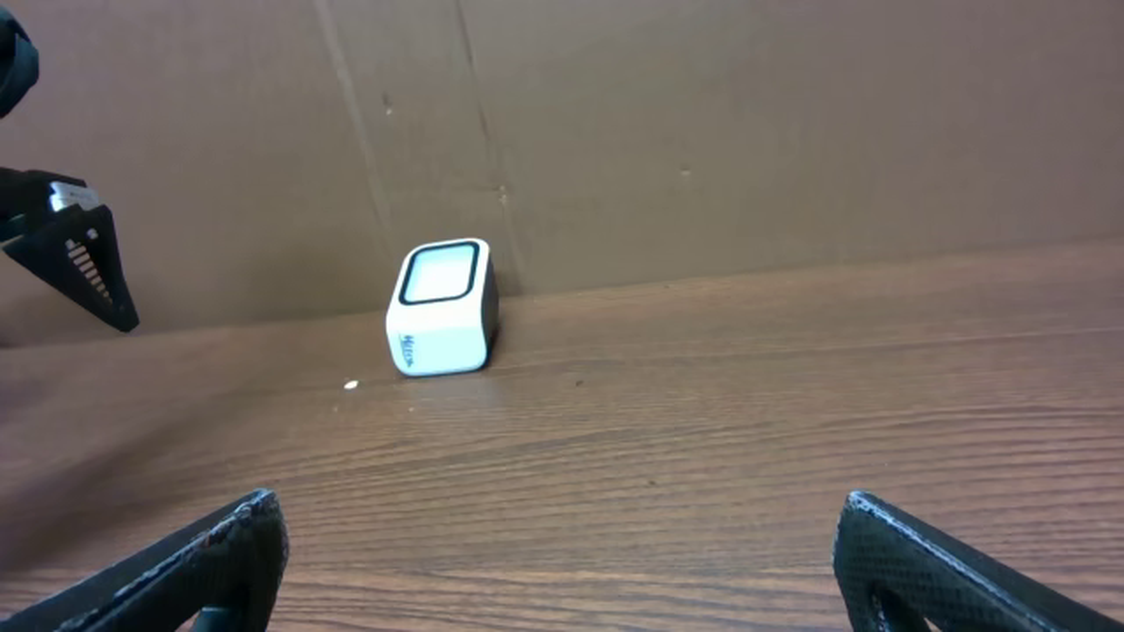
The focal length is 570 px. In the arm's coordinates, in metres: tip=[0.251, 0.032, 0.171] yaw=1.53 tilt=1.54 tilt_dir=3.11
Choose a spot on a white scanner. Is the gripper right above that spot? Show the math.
White scanner: pixel (439, 308)
Spot straight below the gripper: below the picture
Error right in the picture ~ -0.130 m
Error up in the picture ~ 0.387 m
Picture right, in the arm's axes = (cos(yaw), sin(yaw)) = (cos(1.53), sin(1.53)) = (0.041, 0.999)
Picture up, in the arm's axes = (-sin(yaw), cos(yaw)) = (-0.999, 0.041)
Move = error right * picture right + error up * picture up = -0.130 * (0.041, 0.999) + 0.387 * (-0.999, 0.041) = (-0.392, -0.114) m
Target = tip + move = (0.251, 0.032) + (-0.392, -0.114) = (-0.141, -0.082) m
Distance to move = sqrt((-0.392)**2 + (-0.114)**2) = 0.408 m
Lined up (within 0.02 m)? 0.408 >= 0.02, so no
